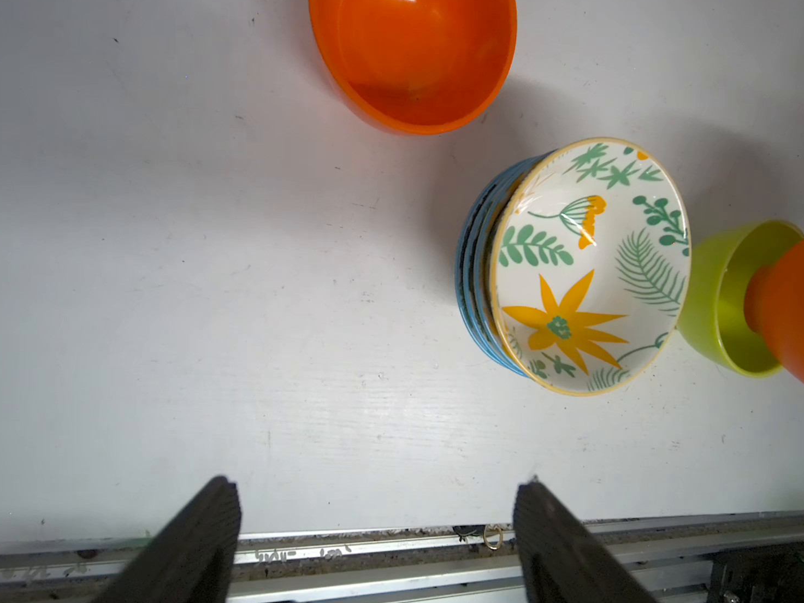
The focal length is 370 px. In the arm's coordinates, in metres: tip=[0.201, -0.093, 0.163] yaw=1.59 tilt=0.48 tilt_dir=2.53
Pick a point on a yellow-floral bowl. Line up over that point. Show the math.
Yellow-floral bowl: at (589, 273)
Going straight down, the gripper lands at: (312, 350)
Offset right in the picture ≈ 0.167 m
Offset up in the picture ≈ 0.047 m
Picture right, in the arm's axes = (cos(yaw), sin(yaw)) = (cos(1.59), sin(1.59)) = (-0.019, 1.000)
Picture up, in the arm's axes = (-sin(yaw), cos(yaw)) = (-1.000, -0.019)
Move = offset right × picture right + offset up × picture up = 0.167 × (-0.019, 1.000) + 0.047 × (-1.000, -0.019) = (-0.050, 0.166) m
Target = tip + move = (0.201, -0.093) + (-0.050, 0.166) = (0.151, 0.073) m
Distance to move = √((-0.050)² + 0.166²) = 0.173 m
Lined up to begin with (within 0.02 m)? 0.173 ≥ 0.02, so no
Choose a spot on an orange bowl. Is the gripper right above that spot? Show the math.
Orange bowl: at (413, 29)
Going straight down, the gripper lands at: (312, 350)
Offset right in the picture ≈ 0.063 m
Offset up in the picture ≈ 0.188 m
Picture right, in the arm's axes = (cos(yaw), sin(yaw)) = (cos(1.59), sin(1.59)) = (-0.019, 1.000)
Picture up, in the arm's axes = (-sin(yaw), cos(yaw)) = (-1.000, -0.019)
Move = offset right × picture right + offset up × picture up = 0.063 × (-0.019, 1.000) + 0.188 × (-1.000, -0.019) = (-0.189, 0.059) m
Target = tip + move = (0.201, -0.093) + (-0.189, 0.059) = (0.012, -0.034) m
Distance to move = √((-0.189)² + 0.059²) = 0.198 m
Lined up (within 0.02 m)? 0.198 ≥ 0.02, so no
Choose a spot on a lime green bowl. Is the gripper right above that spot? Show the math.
Lime green bowl: at (723, 269)
Going straight down, the gripper lands at: (312, 350)
Offset right in the picture ≈ 0.277 m
Offset up in the picture ≈ 0.048 m
Picture right, in the arm's axes = (cos(yaw), sin(yaw)) = (cos(1.59), sin(1.59)) = (-0.019, 1.000)
Picture up, in the arm's axes = (-sin(yaw), cos(yaw)) = (-1.000, -0.019)
Move = offset right × picture right + offset up × picture up = 0.277 × (-0.019, 1.000) + 0.048 × (-1.000, -0.019) = (-0.053, 0.276) m
Target = tip + move = (0.201, -0.093) + (-0.053, 0.276) = (0.148, 0.183) m
Distance to move = √((-0.053)² + 0.276²) = 0.281 m
Lined up (within 0.02 m)? 0.281 ≥ 0.02, so no
